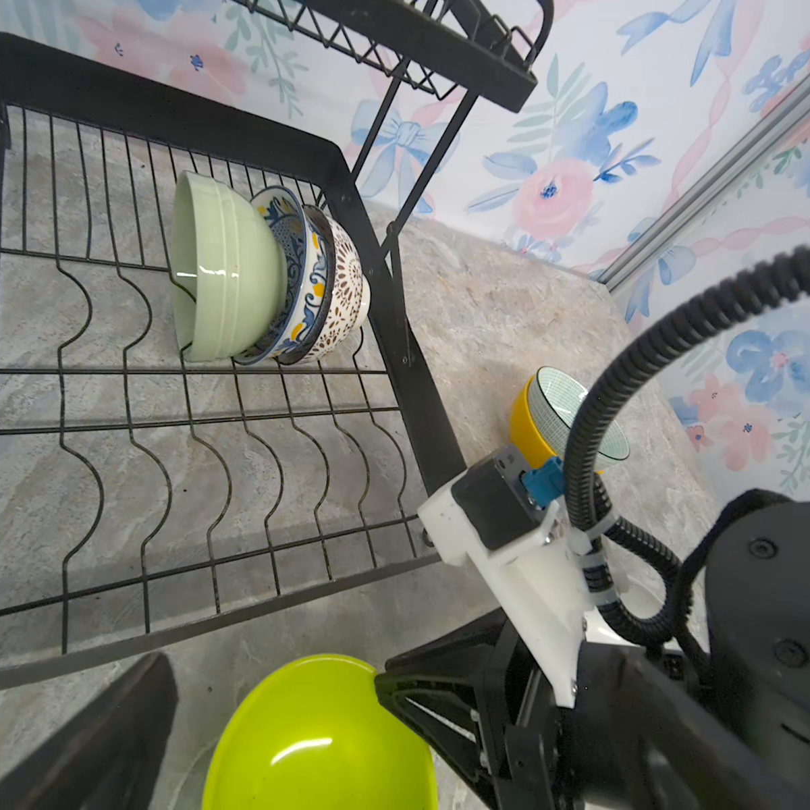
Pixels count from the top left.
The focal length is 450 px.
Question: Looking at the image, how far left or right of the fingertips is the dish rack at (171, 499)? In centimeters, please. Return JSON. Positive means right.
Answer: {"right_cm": -14.0}

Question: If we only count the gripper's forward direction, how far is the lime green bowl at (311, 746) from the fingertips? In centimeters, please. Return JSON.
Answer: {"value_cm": 8.2}

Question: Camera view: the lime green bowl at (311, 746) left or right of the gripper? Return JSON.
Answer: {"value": "left"}

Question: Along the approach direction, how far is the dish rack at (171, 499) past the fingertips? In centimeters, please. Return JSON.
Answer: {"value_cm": 16.9}

